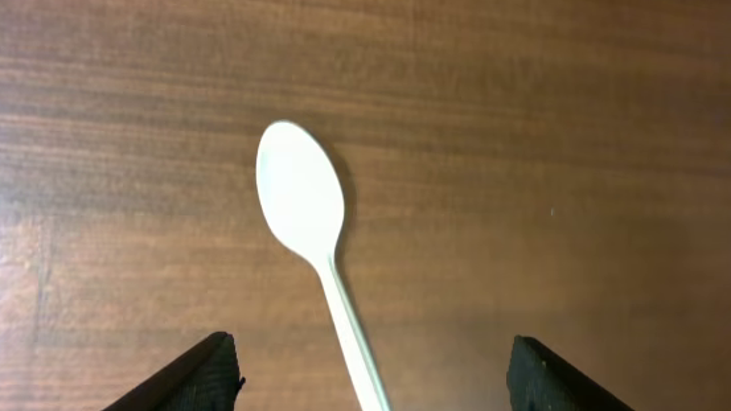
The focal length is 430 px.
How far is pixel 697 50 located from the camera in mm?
270

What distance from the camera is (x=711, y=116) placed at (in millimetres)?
265

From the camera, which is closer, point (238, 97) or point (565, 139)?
point (238, 97)

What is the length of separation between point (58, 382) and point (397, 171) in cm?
17.6

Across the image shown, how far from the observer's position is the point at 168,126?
0.668ft

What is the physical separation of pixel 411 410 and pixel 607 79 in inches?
8.64

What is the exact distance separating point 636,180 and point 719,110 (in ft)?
0.275

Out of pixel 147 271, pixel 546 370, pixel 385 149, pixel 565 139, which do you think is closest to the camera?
pixel 546 370

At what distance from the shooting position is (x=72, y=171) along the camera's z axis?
193mm

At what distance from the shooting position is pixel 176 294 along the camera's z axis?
0.194m

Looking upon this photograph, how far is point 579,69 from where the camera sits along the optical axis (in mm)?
251

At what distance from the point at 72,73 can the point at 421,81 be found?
0.557 ft

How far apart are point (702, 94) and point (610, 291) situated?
0.480ft

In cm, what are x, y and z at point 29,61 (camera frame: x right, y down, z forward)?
(-15.4, -6.6, 19.6)

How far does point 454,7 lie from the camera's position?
0.241 metres

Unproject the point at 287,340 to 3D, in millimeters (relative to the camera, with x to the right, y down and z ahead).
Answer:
(-36, 63, 201)

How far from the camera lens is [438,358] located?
21.2 cm

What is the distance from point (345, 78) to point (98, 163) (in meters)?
0.124

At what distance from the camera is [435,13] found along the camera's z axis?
23.8cm

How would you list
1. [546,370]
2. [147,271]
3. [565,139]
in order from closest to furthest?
[546,370], [147,271], [565,139]

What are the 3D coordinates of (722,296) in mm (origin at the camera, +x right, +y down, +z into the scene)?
(211, 54, 248)

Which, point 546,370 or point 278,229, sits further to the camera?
point 278,229

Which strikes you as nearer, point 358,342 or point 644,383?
point 358,342
